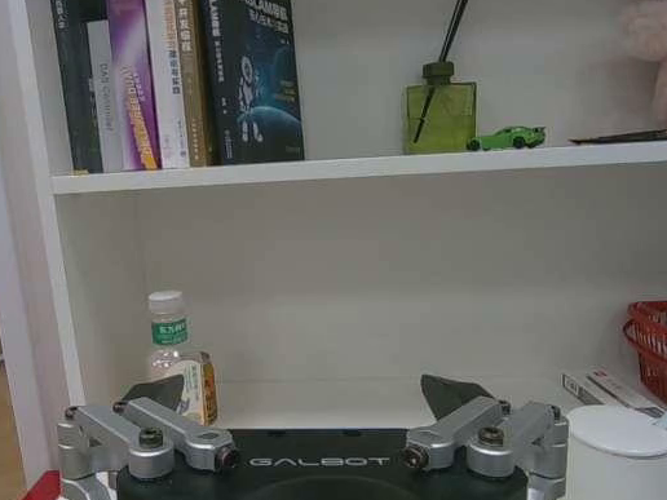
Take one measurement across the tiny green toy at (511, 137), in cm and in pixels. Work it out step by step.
Actual size ≈ 7.0 cm
Edges: (472, 140), (544, 136)
Size in pixels = √((544 − 472)² + (140 − 136)²) = 72 px
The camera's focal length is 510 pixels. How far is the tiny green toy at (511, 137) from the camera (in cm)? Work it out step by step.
Depth = focal length × actual size ÷ size in pixels = 510 × 7.0 ÷ 72 = 49.6 cm
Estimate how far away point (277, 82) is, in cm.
61.5
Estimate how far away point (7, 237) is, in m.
0.763
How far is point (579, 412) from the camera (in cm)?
40.8
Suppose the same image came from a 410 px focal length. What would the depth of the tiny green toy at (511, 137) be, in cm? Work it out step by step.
Depth = focal length × actual size ÷ size in pixels = 410 × 7.0 ÷ 72 = 39.9 cm
